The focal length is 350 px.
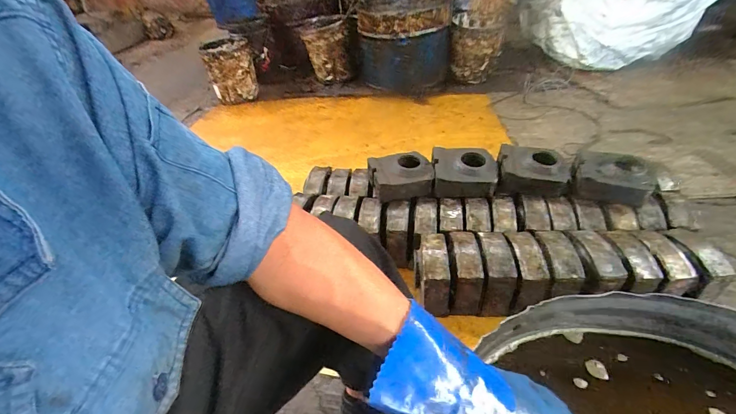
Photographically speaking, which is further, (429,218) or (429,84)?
(429,84)

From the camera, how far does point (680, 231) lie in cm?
90.4

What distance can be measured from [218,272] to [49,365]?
134mm

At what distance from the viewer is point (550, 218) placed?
962 mm

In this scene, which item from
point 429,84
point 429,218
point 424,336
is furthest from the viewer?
point 429,84

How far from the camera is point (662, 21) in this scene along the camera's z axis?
1.987m

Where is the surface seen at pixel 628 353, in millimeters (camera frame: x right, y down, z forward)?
(379, 213, 503)

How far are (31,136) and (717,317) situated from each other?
0.711 m

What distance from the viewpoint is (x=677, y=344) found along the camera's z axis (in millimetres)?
500

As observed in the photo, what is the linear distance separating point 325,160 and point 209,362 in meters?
1.495

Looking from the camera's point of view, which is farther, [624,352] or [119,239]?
[624,352]

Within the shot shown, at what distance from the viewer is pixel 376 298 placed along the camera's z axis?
32.3cm

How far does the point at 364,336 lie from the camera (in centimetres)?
32.0

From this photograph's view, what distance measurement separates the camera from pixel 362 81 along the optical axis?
2472 millimetres

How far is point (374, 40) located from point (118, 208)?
7.108 feet

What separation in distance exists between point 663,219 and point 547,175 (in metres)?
0.316

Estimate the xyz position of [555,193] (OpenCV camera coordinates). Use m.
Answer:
(0.566, -0.040, 1.042)

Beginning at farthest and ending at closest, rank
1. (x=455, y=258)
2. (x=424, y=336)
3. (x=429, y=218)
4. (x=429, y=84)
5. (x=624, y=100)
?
(x=429, y=84) > (x=624, y=100) > (x=429, y=218) > (x=455, y=258) > (x=424, y=336)

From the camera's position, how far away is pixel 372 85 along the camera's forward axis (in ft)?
7.641

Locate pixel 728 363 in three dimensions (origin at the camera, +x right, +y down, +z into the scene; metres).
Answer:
(0.495, 0.215, 0.474)

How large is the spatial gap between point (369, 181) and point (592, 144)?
1.162m

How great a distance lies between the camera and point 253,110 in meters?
2.349

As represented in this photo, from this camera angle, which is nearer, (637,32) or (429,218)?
(429,218)
